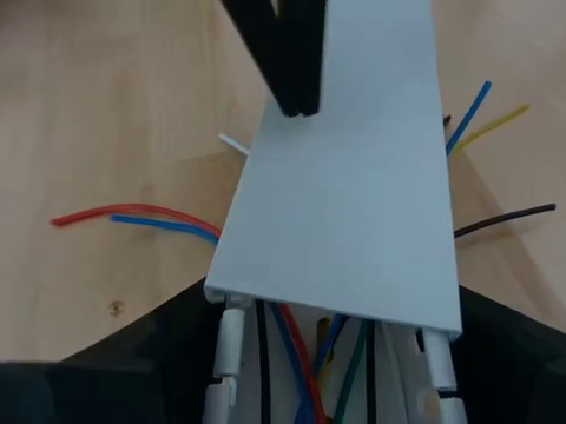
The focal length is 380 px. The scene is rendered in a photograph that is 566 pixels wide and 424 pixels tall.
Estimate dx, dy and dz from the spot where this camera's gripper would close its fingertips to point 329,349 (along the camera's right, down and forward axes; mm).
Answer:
(2, 23, 9)

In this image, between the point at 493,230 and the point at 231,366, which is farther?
the point at 493,230

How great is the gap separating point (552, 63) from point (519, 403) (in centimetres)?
18.6

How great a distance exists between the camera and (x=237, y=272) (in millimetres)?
77

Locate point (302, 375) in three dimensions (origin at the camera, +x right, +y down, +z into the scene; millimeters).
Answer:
(6, 49, 114)

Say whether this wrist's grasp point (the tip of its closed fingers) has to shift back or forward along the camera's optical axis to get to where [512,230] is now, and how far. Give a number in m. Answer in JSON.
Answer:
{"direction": "forward", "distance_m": 0.029}

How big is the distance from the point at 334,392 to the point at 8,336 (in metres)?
0.109

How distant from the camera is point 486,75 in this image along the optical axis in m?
0.182

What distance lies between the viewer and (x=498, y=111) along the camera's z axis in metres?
0.169

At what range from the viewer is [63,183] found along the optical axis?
0.161 metres

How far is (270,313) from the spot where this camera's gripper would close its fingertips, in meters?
0.027

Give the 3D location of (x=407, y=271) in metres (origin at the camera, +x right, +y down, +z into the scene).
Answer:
(0.025, 0.012, 0.075)

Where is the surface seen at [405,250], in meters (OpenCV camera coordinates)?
(0.025, 0.008, 0.078)

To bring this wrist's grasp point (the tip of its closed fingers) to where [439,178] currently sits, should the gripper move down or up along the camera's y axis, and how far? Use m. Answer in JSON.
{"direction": "up", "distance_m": 0.028}

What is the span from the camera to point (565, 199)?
143 mm

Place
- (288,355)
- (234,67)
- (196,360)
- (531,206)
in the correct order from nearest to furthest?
(196,360) < (288,355) < (531,206) < (234,67)

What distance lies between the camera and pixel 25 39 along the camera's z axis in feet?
0.712

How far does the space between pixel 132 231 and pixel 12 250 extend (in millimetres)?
46

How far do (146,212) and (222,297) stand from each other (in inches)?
3.34

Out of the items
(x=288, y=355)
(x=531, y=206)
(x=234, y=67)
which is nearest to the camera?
(x=288, y=355)

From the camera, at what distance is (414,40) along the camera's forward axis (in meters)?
0.119

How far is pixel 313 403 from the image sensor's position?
110 millimetres

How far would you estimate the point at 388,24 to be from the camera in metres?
0.124

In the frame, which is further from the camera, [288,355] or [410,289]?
[288,355]

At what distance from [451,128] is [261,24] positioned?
11.5 centimetres

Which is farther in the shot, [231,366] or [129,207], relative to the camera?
[129,207]

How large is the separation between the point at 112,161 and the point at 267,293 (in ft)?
0.399
